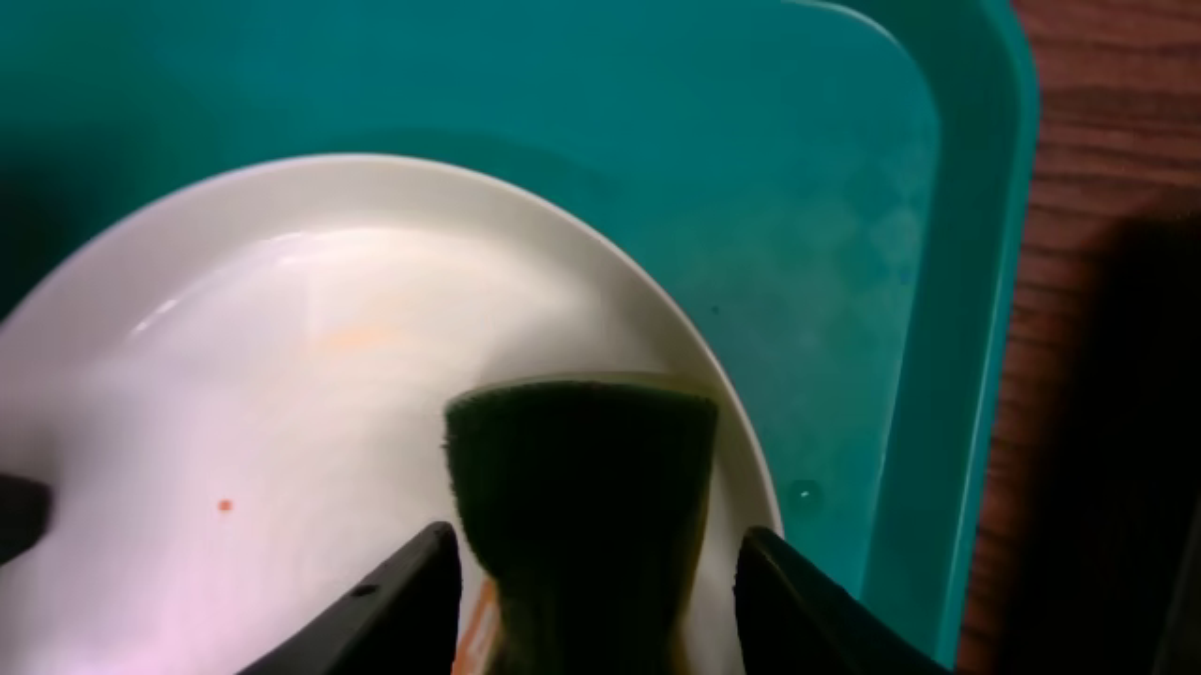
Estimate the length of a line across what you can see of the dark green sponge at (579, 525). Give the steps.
Actual size ≈ 5.6 cm
Endpoints: (464, 525), (704, 525)
Size in the image = 704 − 464 = 240 px
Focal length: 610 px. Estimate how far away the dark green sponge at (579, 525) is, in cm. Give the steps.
Distance from the camera = focal length × actual size ÷ size in the image = 610 × 5.6 ÷ 240 = 14.2 cm
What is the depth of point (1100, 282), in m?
0.142
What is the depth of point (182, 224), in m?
0.138
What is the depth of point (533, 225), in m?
0.140
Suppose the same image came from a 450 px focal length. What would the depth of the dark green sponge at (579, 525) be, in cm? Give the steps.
Distance from the camera = focal length × actual size ÷ size in the image = 450 × 5.6 ÷ 240 = 10.5 cm
